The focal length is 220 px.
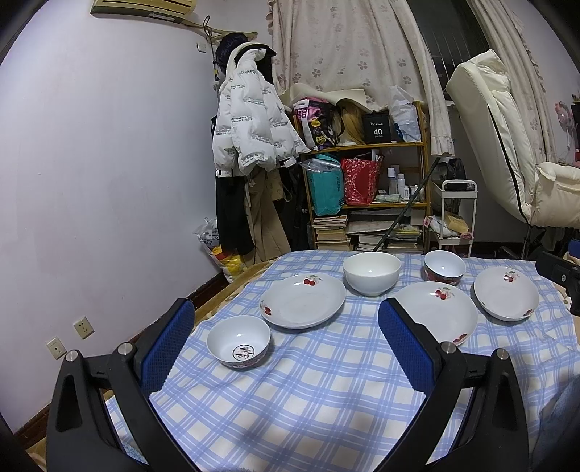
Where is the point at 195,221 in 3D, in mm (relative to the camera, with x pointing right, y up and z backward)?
(-547, 90, -1267)

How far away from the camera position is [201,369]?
0.33 m

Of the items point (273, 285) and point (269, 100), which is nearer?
point (273, 285)

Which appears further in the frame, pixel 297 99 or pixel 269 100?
pixel 297 99

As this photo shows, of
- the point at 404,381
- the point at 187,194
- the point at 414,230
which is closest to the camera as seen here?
the point at 404,381

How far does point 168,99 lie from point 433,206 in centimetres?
164.9

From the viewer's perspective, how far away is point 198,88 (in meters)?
1.19

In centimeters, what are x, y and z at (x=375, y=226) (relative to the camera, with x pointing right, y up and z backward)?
(49.8, 5.6, -119.7)

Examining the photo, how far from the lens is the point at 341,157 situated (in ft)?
3.77

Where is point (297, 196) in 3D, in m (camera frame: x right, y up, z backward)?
(0.061, 0.245, -1.362)

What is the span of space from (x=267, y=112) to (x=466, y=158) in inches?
48.04

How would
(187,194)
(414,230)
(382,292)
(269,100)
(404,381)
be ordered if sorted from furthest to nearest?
(187,194) > (414,230) > (269,100) > (382,292) > (404,381)

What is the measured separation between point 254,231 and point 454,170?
3.599 ft

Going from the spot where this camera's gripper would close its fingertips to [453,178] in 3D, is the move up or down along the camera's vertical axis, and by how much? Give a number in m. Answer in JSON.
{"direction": "up", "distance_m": 0.291}

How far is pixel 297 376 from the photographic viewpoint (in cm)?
30.3

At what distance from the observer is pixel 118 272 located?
2.788 ft

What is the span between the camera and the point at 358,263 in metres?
0.53

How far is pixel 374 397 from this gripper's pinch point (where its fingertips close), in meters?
0.25

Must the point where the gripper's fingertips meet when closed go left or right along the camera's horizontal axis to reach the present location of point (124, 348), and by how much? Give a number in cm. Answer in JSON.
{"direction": "left", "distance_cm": 6.1}

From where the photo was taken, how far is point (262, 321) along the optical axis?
14.86 inches

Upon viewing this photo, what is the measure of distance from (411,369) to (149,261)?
3.989 ft

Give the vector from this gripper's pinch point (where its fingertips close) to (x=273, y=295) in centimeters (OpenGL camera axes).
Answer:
(-3.1, -10.1, -37.5)

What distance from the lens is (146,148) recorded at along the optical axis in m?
0.96

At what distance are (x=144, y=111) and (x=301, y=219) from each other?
3.723 feet

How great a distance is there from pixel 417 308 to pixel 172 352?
44.5 cm

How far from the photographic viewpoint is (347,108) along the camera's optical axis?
102.3 cm
